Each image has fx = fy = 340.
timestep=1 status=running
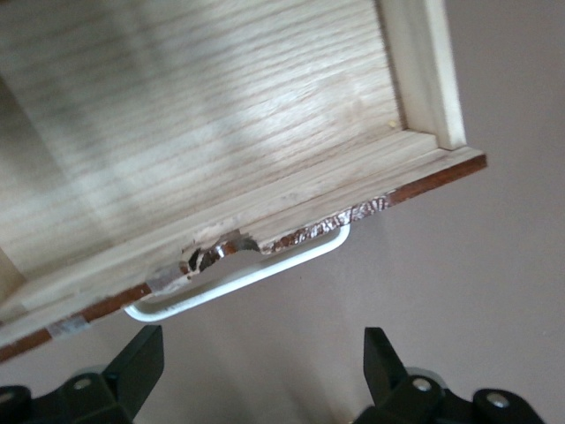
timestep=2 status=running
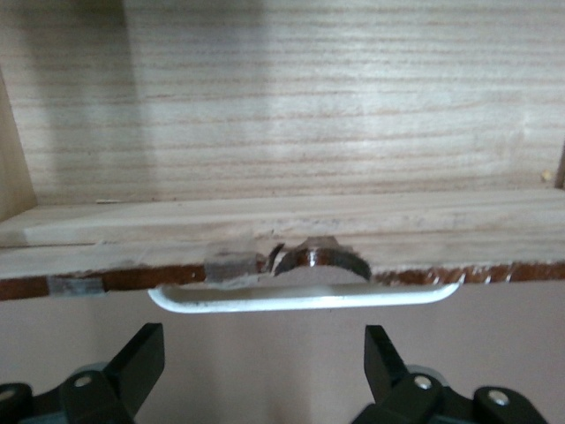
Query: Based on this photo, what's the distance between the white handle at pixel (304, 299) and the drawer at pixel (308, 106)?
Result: Approximately 10.1 centimeters.
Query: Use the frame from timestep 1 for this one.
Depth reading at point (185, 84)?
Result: Looks like 22.1 centimeters.
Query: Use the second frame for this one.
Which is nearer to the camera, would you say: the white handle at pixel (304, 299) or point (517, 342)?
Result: The white handle at pixel (304, 299) is closer to the camera.
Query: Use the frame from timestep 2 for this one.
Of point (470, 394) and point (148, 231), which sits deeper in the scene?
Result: It would be point (470, 394).
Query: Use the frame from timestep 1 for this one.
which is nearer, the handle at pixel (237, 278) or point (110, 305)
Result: Looks like point (110, 305).
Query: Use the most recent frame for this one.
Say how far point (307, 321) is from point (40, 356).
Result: approx 26.9 centimeters
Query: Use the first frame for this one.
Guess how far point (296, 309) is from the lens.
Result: I'd say 41.5 centimeters.
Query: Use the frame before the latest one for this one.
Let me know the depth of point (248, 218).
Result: Approximately 21.5 centimeters.
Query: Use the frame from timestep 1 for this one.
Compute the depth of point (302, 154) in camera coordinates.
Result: About 24.6 centimeters.
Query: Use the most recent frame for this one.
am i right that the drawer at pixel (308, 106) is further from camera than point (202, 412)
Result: no
